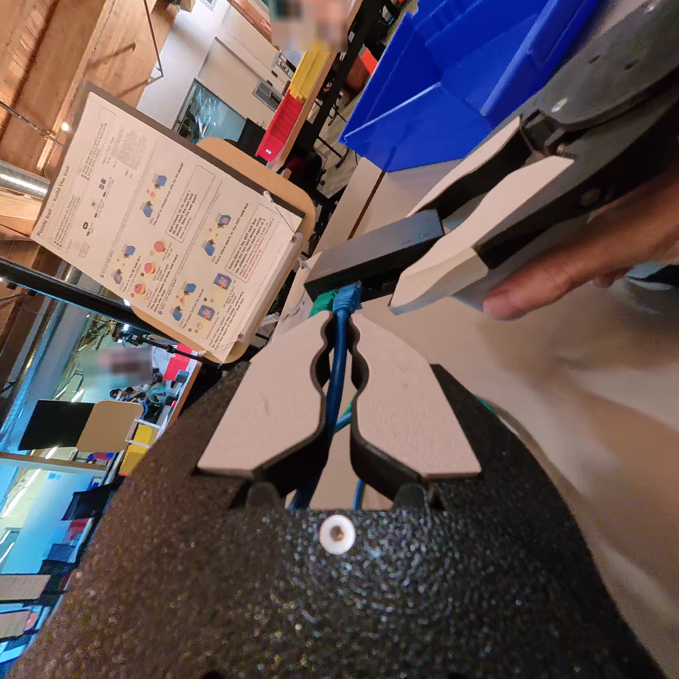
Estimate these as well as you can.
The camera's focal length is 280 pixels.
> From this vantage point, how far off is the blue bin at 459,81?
roughly 43.8 centimeters
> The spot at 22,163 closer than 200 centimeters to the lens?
no
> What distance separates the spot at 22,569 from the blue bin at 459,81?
roughly 721.5 centimeters
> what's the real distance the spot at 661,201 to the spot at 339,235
roughly 53.6 centimeters
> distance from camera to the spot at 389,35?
roughly 384.6 centimeters
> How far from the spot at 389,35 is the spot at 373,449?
roughly 564.1 centimeters
